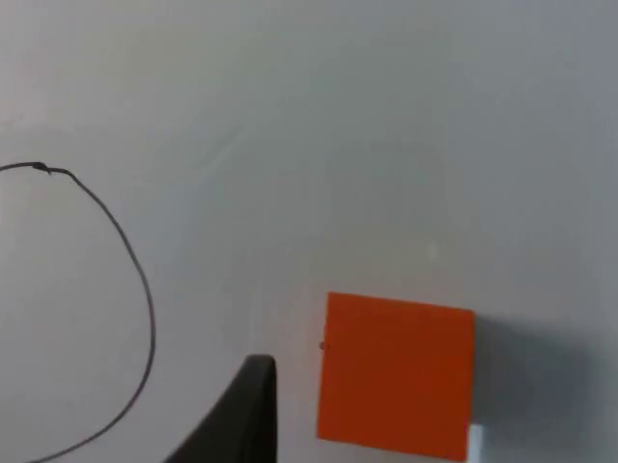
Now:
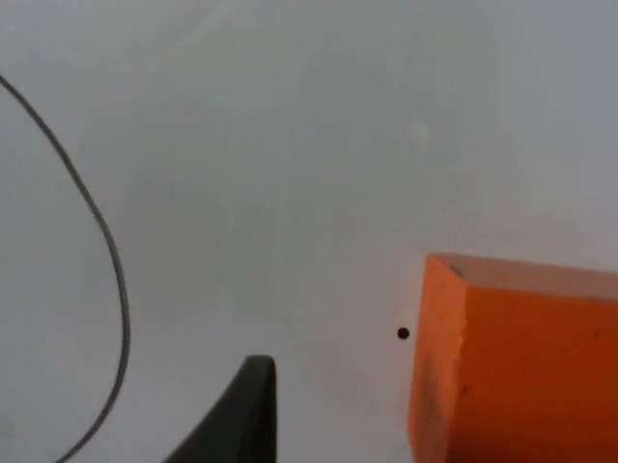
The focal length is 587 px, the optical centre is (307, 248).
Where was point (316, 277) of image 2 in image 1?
[269, 314]
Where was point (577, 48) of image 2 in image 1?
[422, 181]
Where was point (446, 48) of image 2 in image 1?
[347, 180]
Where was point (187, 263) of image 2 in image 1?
[191, 306]
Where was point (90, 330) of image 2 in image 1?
[128, 348]
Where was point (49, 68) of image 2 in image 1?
[118, 190]
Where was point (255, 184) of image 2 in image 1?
[234, 257]
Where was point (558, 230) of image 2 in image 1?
[415, 286]
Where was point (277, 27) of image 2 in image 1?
[251, 168]
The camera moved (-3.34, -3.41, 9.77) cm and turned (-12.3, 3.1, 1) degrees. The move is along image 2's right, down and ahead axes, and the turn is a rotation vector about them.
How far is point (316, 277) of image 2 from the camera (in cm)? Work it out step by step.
Match in image 1: (269, 314)
Lens distortion: small
Without the rotation = (269, 314) rotated by (12.3, -3.1, -1) degrees = (237, 188)
Disparity in y = 188 − 277 = -89 px
Pixels from centre = 188 − 248 = -60 px
Depth = (focal length × move down − pixels from centre × move ahead) ÷ disparity = (587 × (-3.41) − (-60) × 9.77) ÷ (-89) = (-2001.67 − (-586.2)) ÷ (-89) = -1415.47 ÷ (-89) = 15.9 cm
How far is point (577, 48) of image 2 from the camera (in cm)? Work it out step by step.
Match in image 1: (422, 181)
Lens distortion: small
Without the rotation = (422, 181) rotated by (12.3, -3.1, -1) degrees = (392, 47)
Disparity in x = 392 − 577 = -185 px
Pixels from centre = 392 − 307 = 85 px
Depth = (focal length × move right − pixels from centre × move ahead) ÷ disparity = (587 × (-3.34) − 85 × 9.77) ÷ (-185) = (-1960.58 − 830.45) ÷ (-185) = -2791.03 ÷ (-185) = 15.1 cm
